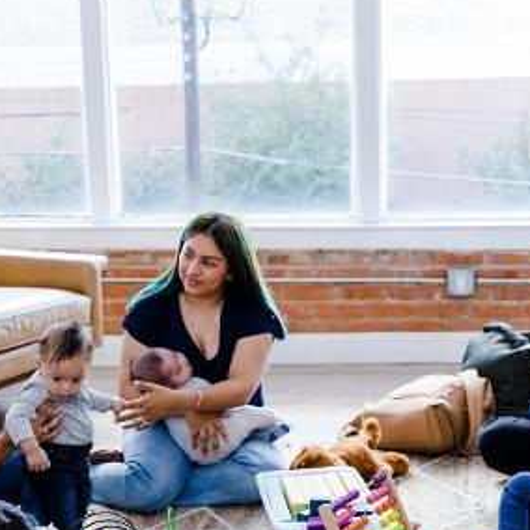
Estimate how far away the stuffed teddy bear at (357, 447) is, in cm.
441.0
